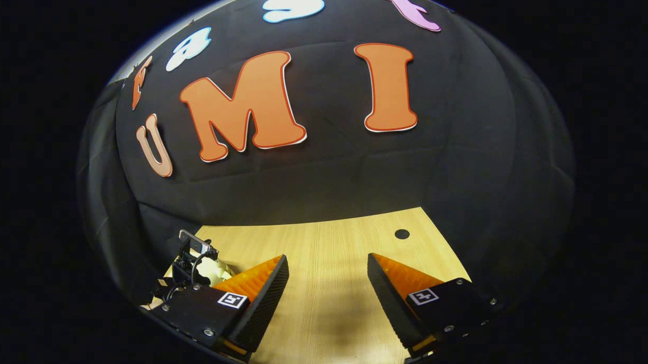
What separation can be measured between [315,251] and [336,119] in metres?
0.48

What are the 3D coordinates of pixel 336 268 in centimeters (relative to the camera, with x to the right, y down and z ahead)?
(4.0, 30.2, 46.2)

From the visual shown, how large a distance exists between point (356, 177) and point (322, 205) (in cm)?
17.5

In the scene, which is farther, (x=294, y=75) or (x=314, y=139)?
(x=314, y=139)

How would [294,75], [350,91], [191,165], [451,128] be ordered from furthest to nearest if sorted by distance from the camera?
[191,165] > [451,128] > [350,91] > [294,75]

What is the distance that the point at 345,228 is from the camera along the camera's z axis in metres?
0.63

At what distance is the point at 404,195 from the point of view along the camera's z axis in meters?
0.59

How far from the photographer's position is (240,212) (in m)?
0.63

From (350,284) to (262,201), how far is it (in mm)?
436

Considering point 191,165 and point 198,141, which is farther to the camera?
point 191,165

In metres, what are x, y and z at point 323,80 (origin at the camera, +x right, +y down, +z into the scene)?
(-0.001, -0.284, 0.349)

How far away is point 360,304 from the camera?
325mm

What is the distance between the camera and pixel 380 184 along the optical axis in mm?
556

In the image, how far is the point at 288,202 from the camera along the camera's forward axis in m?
0.60

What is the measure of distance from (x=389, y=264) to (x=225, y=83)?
53.5 cm

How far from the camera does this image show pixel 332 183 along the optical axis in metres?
0.55

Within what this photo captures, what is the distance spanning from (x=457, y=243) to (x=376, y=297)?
72.7 cm

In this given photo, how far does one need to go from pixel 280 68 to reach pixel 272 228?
666 mm

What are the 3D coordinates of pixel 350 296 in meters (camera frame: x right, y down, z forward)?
(0.073, 0.350, 0.355)

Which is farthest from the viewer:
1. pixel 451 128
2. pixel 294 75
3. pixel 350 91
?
pixel 451 128

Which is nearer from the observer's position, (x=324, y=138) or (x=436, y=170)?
(x=324, y=138)

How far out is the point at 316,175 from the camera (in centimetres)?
52.4

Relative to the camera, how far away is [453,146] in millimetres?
454
